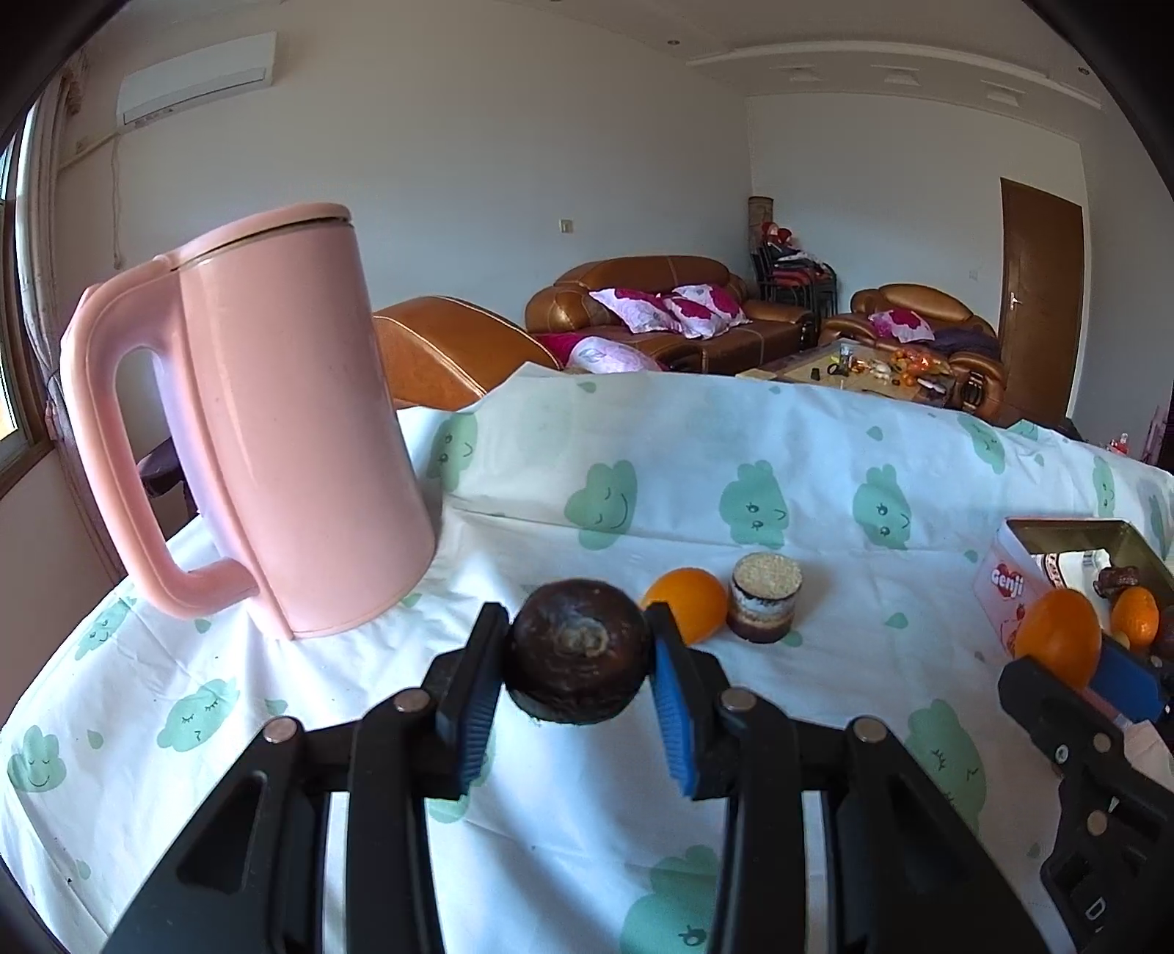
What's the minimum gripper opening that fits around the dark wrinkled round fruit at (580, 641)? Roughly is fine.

3 centimetres.

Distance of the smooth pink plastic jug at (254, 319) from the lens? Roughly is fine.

14 centimetres.

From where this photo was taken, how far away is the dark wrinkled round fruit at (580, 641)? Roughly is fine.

10 centimetres.

